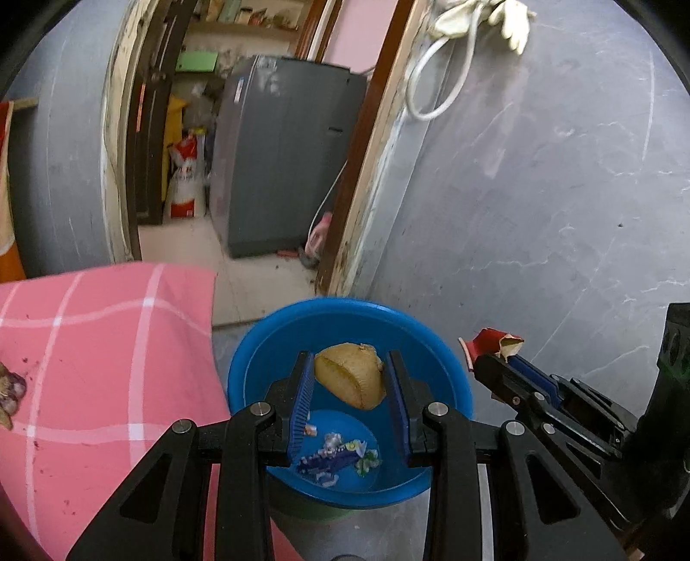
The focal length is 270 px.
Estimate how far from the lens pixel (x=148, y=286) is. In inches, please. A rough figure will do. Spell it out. seven inches
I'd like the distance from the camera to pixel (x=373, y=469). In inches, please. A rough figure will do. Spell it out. sixteen inches
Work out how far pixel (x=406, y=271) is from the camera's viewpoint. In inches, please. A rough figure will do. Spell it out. thirty-three inches
